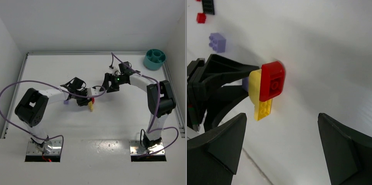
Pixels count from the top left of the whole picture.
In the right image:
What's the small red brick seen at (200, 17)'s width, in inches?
0.8 in
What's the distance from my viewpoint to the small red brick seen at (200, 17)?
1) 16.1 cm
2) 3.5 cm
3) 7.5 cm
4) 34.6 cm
4
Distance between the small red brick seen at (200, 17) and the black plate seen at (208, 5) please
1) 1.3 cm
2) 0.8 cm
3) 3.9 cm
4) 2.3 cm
3
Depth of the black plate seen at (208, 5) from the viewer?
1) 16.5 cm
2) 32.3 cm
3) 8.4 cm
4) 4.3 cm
2
